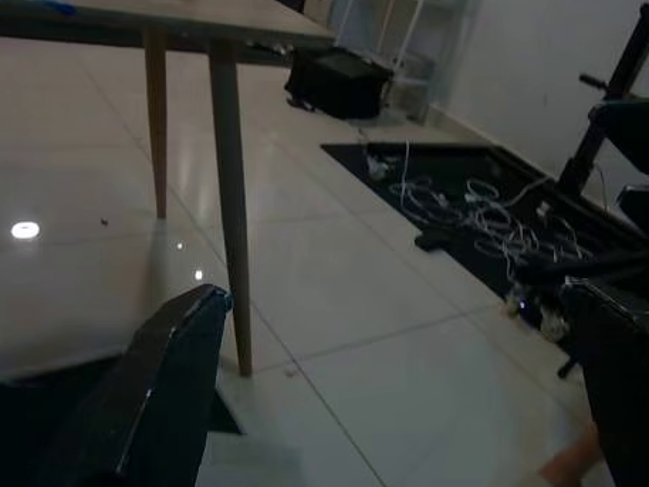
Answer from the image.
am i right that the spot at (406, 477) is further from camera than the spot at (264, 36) yes
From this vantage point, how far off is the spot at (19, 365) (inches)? about 42.8 inches
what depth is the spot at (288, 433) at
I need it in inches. about 42.2 inches
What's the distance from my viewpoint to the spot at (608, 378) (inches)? about 3.6 inches
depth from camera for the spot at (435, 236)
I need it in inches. about 71.9 inches
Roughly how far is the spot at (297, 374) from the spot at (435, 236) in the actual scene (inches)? about 31.4 inches
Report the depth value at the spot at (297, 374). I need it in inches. about 47.5 inches
